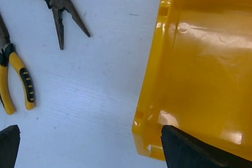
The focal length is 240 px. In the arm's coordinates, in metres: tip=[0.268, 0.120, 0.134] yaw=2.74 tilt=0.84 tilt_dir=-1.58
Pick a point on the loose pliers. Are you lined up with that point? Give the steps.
Loose pliers: at (3, 82)
Where the gripper would land, going straight down: (139, 103)
Error right in the picture ~ -0.198 m
Error up in the picture ~ 0.026 m
Picture right, in the arm's axes = (cos(yaw), sin(yaw)) = (cos(2.74), sin(2.74)) = (-0.920, 0.391)
Picture up, in the arm's axes = (-sin(yaw), cos(yaw)) = (-0.391, -0.920)
Move = error right * picture right + error up * picture up = -0.198 * (-0.920, 0.391) + 0.026 * (-0.391, -0.920) = (0.172, -0.101) m
New position = tip + move = (0.268, 0.120) + (0.172, -0.101) = (0.440, 0.019) m
Length of the move = sqrt(0.172**2 + (-0.101)**2) = 0.199 m
Lined up (within 0.02 m)? 0.199 >= 0.02, so no
